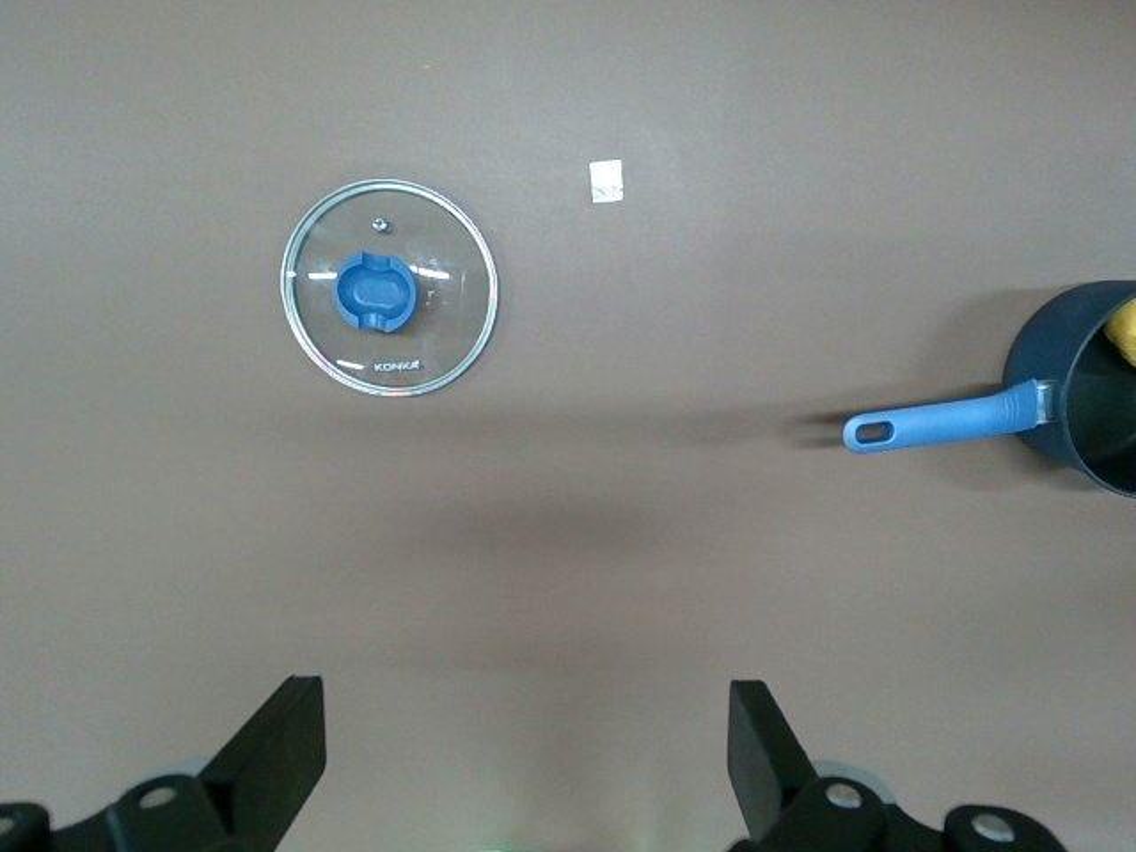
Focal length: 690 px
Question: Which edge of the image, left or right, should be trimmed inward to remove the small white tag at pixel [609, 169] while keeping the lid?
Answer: Right.

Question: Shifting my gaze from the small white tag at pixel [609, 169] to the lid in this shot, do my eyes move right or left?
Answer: Left.

